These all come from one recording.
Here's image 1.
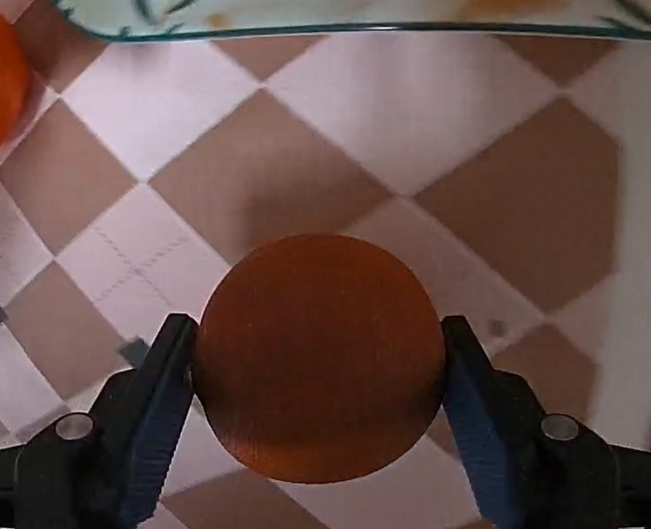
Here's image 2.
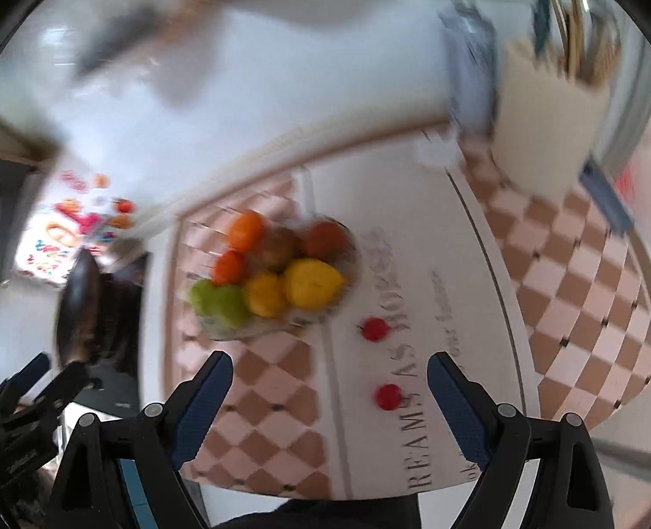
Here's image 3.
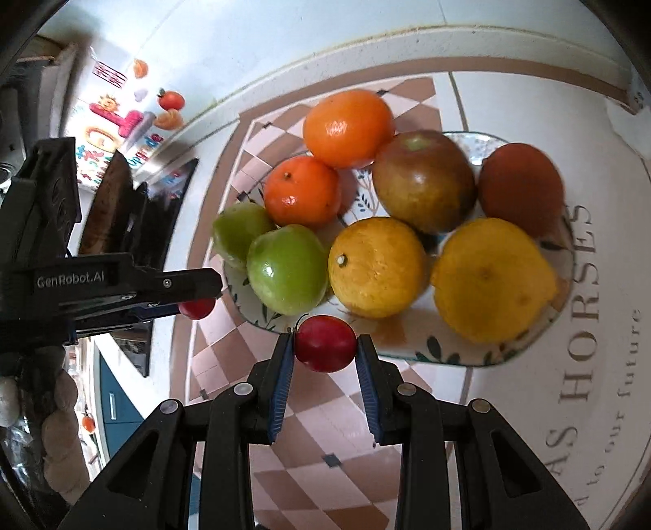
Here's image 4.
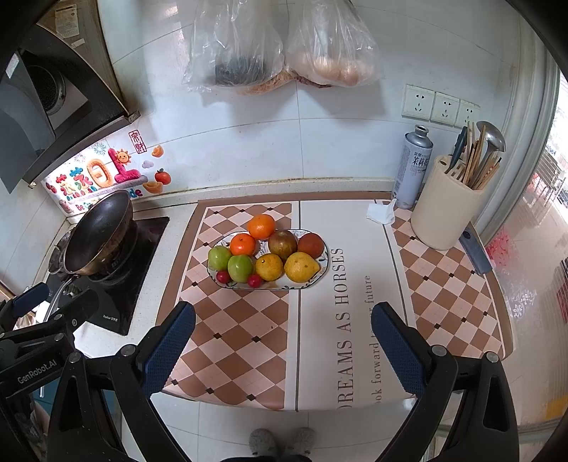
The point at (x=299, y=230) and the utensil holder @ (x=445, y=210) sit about 35.4 centimeters from each other.
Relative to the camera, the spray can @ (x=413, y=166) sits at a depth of 45.9 centimeters.
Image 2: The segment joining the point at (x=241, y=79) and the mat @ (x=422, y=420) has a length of 52.3 centimeters.
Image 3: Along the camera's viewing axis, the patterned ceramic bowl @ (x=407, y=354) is 13.1 centimeters out.
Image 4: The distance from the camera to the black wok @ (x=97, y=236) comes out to 54.2 centimeters.
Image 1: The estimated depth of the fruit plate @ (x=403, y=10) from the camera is 10.3 centimeters.
